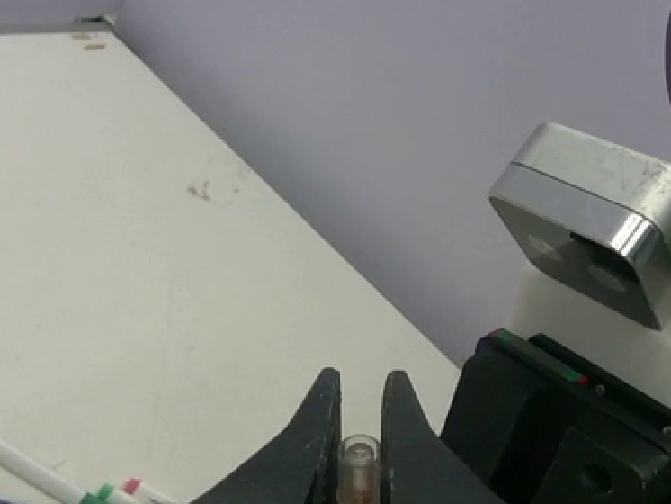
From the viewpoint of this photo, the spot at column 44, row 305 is 0.549 meters away.
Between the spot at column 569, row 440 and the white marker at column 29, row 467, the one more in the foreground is the spot at column 569, row 440.
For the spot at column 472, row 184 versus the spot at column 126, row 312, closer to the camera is the spot at column 126, row 312.
